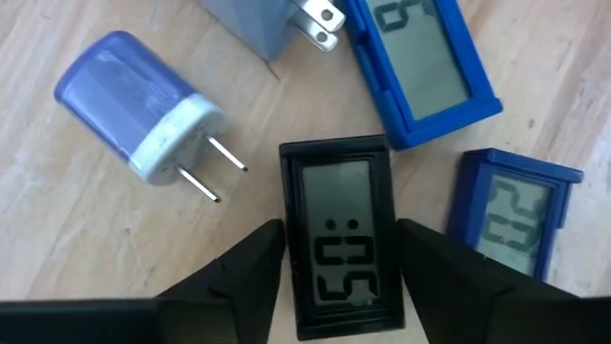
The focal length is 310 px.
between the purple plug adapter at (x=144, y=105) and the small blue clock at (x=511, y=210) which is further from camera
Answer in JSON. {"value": "small blue clock"}
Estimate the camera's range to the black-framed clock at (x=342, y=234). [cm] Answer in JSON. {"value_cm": 9.4}
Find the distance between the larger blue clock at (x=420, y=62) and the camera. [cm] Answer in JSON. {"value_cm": 10.2}
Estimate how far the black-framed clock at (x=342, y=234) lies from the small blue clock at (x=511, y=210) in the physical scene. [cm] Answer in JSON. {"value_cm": 6.0}
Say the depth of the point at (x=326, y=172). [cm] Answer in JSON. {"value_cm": 9.4}
